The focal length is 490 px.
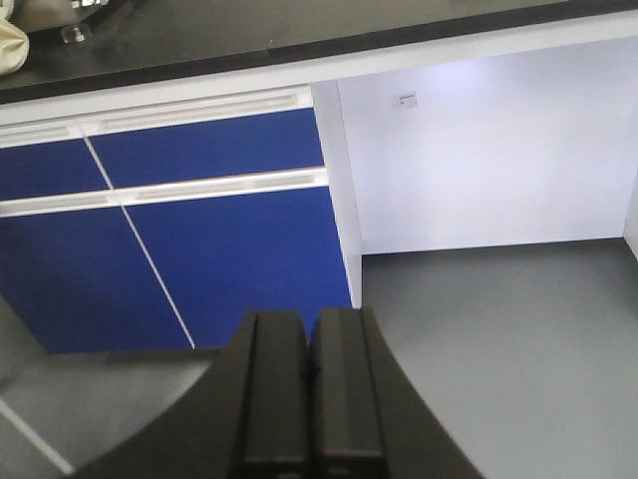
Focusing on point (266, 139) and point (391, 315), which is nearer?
point (266, 139)

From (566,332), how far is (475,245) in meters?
0.31

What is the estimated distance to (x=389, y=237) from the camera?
4.365ft

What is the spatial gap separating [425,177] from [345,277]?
388 mm

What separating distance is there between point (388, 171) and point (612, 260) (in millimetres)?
599

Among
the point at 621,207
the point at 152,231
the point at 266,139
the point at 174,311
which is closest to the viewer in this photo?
the point at 266,139

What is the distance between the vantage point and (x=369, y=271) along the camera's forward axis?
135.5cm

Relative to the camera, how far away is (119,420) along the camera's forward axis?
3.721ft

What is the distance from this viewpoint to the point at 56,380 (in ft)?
4.14

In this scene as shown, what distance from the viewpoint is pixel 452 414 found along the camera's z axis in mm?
1002

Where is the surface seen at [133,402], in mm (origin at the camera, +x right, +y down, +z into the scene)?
(-415, 432, 1165)

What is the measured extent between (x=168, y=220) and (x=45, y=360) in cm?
71.8

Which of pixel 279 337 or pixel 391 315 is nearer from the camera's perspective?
pixel 279 337

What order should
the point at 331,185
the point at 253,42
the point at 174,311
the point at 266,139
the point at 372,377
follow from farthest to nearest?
the point at 174,311 → the point at 331,185 → the point at 266,139 → the point at 253,42 → the point at 372,377

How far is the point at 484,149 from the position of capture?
1.14 metres

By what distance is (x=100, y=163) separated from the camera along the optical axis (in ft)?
2.80

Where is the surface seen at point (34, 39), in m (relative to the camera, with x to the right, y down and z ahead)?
(-0.518, -0.339, 0.931)

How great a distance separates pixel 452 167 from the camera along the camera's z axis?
1.18m

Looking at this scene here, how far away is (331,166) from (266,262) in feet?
0.77

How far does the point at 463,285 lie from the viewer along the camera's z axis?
1.26 meters

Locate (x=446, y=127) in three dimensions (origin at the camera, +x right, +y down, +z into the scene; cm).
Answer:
(31.0, -20.8, 111.5)

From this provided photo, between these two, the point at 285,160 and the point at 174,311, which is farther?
the point at 174,311
